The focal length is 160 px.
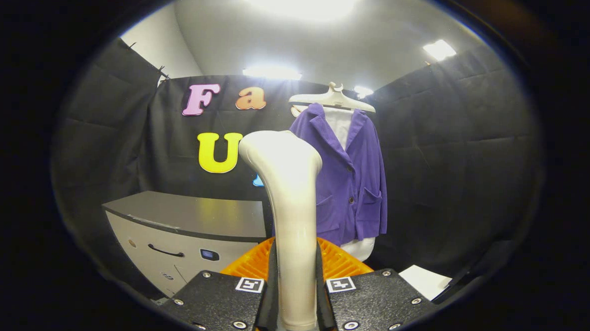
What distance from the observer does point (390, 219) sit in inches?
34.41

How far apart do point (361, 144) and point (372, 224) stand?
1.135ft

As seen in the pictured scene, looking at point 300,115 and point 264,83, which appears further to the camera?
point 264,83

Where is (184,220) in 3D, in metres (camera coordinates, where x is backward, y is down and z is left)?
(-0.324, 0.159, 0.280)

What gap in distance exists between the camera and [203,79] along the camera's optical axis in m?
0.964

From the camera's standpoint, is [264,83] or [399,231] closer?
[399,231]

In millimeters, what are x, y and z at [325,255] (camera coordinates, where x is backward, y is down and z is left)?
(-105, 78, -23)

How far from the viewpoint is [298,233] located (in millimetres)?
117

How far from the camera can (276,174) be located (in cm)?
13.9

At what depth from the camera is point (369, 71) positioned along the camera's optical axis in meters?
2.279

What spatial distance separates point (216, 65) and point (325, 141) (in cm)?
281.9

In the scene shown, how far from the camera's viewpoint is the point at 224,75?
103.8 cm

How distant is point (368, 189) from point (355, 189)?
5.5 cm

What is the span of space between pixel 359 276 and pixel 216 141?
110.5 centimetres

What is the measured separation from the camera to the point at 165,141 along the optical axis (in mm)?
830

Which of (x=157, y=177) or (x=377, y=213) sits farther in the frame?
(x=157, y=177)

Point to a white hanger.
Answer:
(332, 98)

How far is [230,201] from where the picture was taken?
21.05 inches
